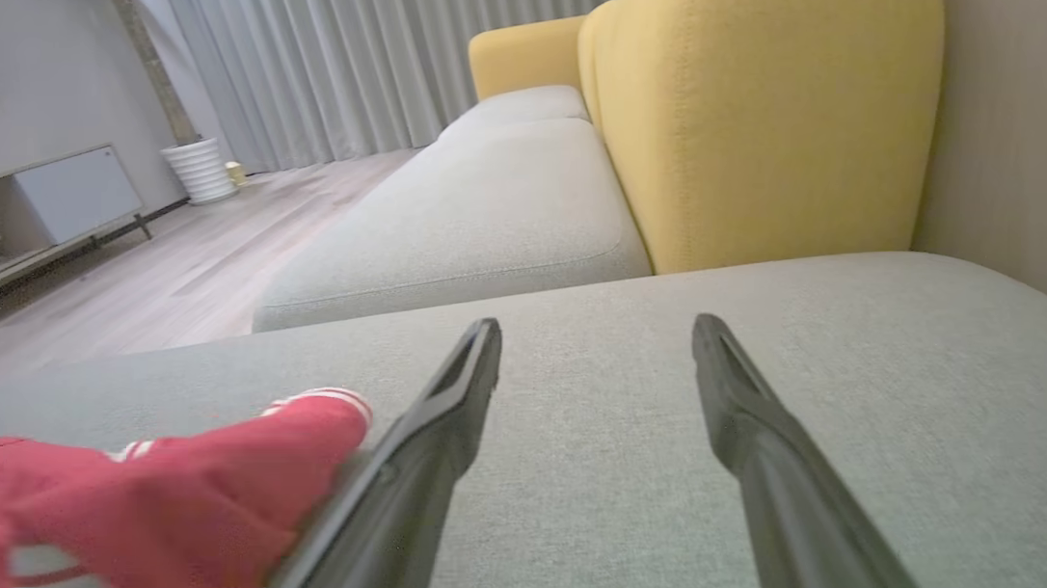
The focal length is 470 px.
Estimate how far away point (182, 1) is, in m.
3.139
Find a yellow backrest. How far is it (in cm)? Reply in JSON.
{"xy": [763, 51], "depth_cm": 46.2}
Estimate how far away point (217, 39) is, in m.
3.257
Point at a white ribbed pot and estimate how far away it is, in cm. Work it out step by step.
Position in the image: (197, 162)
Edges: (180, 179), (224, 161)
Size in the image = sqrt((224 - 180)^2 + (179 - 161)^2) = 48 px
True size: about 27.7 cm
Depth = focal length * true size / size in the image = 470 * 27.7 / 48 = 271.2 cm
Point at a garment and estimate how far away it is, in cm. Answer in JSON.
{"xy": [223, 480], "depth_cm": 20.6}
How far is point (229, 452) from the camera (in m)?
0.212
